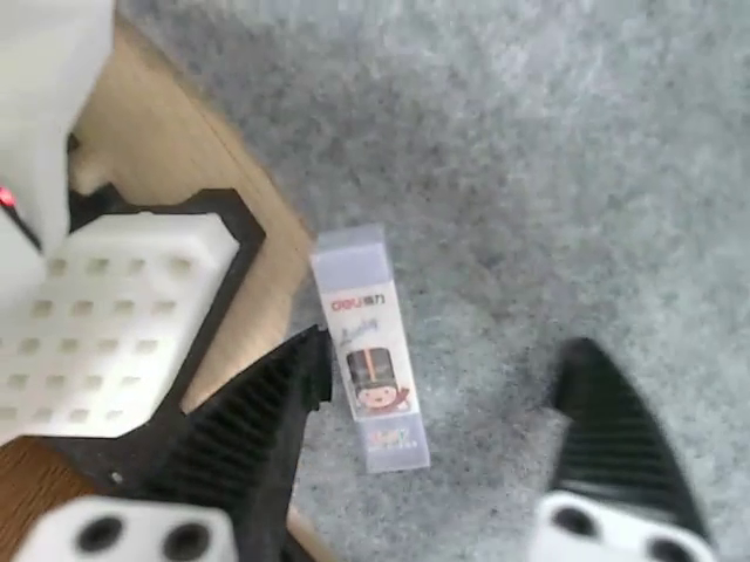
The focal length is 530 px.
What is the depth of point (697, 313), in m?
0.122
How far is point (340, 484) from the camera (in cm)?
14.8
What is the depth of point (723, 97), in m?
0.103
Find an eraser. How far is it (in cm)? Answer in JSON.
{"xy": [353, 269], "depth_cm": 11.8}
